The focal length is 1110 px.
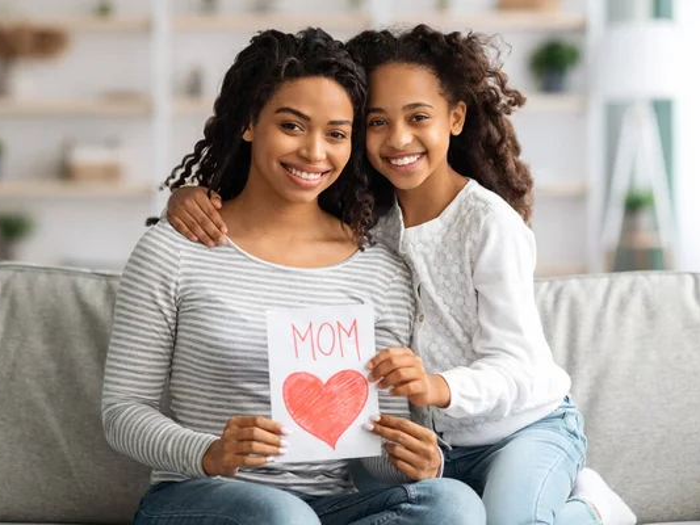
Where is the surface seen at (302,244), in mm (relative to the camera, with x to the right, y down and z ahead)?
(-79, -30, 1860)

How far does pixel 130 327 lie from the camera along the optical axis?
1.72 metres

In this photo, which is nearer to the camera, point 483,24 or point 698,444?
point 698,444

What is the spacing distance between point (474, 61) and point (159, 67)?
418cm

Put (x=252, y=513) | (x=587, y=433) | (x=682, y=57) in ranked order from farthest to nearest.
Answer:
(x=682, y=57) → (x=587, y=433) → (x=252, y=513)

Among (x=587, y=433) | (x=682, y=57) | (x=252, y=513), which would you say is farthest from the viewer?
(x=682, y=57)

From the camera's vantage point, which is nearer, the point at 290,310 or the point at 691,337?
the point at 290,310

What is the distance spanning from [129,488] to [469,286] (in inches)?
28.3

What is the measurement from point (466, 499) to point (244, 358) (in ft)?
1.33

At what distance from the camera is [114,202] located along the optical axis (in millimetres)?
6058

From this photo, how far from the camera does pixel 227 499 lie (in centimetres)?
157

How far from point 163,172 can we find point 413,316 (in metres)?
4.24

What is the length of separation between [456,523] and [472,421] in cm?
32

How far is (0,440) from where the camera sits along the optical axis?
6.57 ft

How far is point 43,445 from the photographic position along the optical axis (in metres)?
2.01

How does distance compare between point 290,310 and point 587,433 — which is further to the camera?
point 587,433

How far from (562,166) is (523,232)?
4.34m

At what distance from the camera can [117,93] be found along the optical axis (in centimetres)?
589

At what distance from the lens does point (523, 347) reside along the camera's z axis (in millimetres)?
1809

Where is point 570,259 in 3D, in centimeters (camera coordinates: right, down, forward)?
(121, -2, 613)

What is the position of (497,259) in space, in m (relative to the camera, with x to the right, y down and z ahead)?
(0.24, -0.01, 1.83)

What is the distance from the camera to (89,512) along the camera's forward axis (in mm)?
2006

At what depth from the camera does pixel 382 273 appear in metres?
1.89
